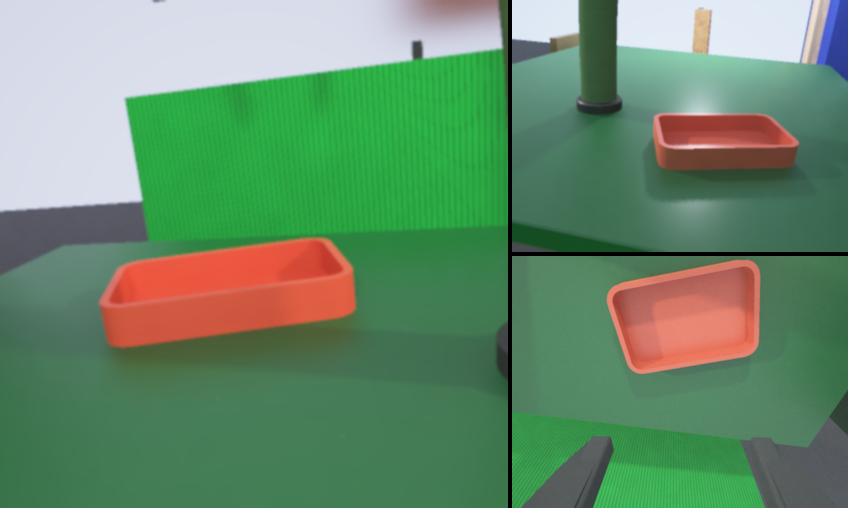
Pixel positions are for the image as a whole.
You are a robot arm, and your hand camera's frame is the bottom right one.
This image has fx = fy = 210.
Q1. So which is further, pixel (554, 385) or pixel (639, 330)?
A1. pixel (554, 385)

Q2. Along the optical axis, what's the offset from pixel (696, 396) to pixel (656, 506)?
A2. 17.0 cm

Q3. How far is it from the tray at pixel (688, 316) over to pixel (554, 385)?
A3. 27.2 cm

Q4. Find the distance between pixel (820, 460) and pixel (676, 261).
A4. 179.7 cm

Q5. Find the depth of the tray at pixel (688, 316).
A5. 31.9 cm

